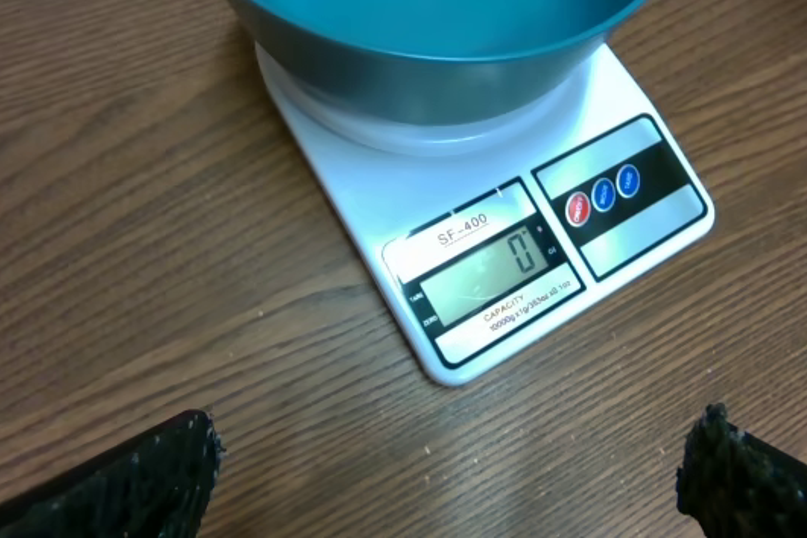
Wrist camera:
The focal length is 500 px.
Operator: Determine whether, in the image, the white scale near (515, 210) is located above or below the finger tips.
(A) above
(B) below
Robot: (A)
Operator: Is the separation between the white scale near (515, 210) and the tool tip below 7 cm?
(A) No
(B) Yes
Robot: (A)
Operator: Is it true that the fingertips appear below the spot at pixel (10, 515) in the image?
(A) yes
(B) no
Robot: (B)
